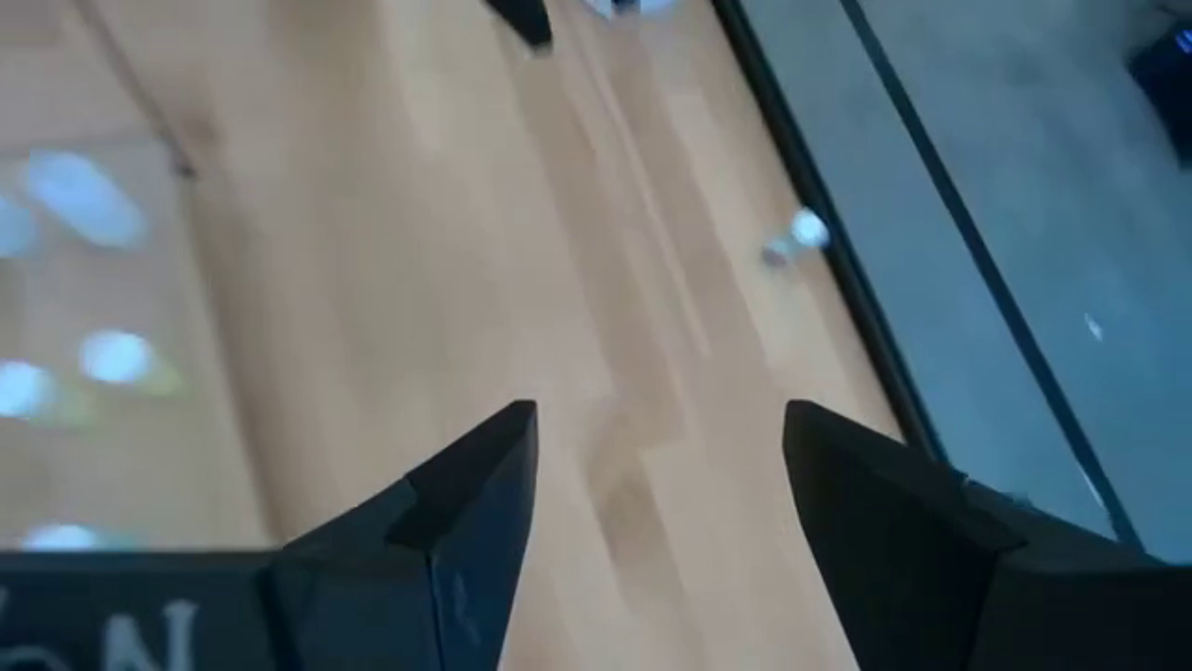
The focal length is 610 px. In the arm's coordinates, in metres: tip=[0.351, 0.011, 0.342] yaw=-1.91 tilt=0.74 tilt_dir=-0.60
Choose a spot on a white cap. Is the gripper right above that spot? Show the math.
White cap: at (118, 355)
Spot straight below the gripper: (497, 525)
Offset right in the image ≈ -0.208 m
Offset up in the image ≈ 0.075 m
Image right, in the arm's axes = (cos(yaw), sin(yaw)) = (cos(-1.91), sin(-1.91)) = (-0.333, -0.943)
Image up, in the arm's axes = (-sin(yaw), cos(yaw)) = (0.943, -0.333)
Move = offset right × image right + offset up × image up = -0.208 × (-0.333, -0.943) + 0.075 × (0.943, -0.333) = (0.140, 0.171) m
New position = tip + move = (0.351, 0.011) + (0.140, 0.171) = (0.491, 0.182) m
Distance to move = √(0.140² + 0.171²) = 0.221 m
Lined up (within 0.02 m)? 0.221 ≥ 0.02, so no
